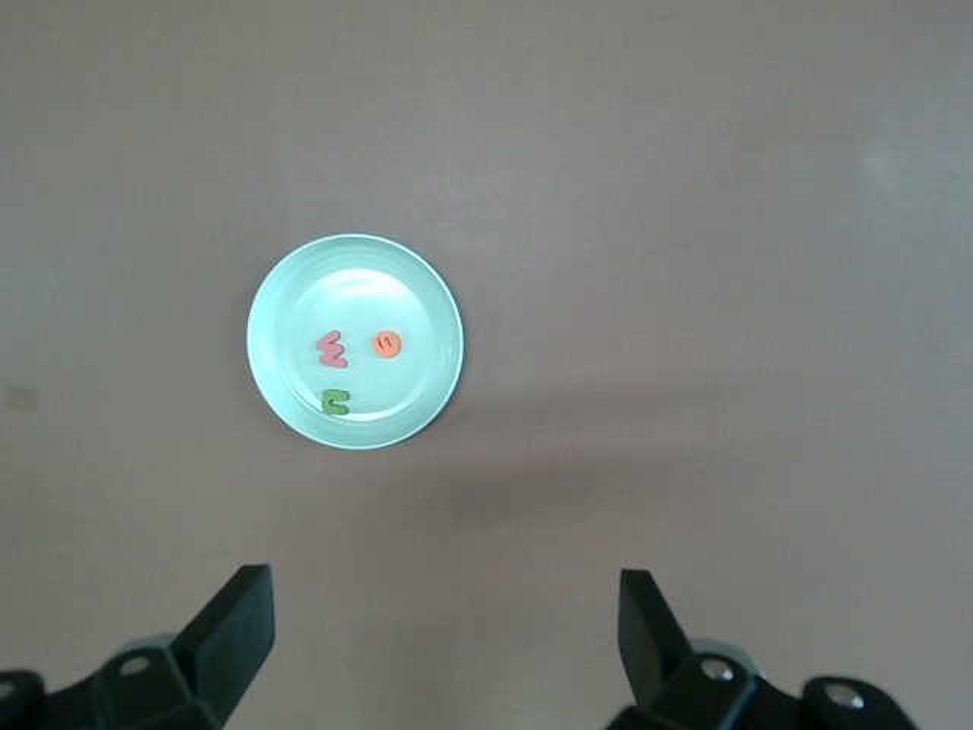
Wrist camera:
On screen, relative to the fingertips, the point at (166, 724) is lower.
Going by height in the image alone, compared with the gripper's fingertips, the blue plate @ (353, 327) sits higher.
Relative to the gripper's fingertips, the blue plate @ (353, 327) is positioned 116 mm to the left, 51 mm up and 407 mm forward.
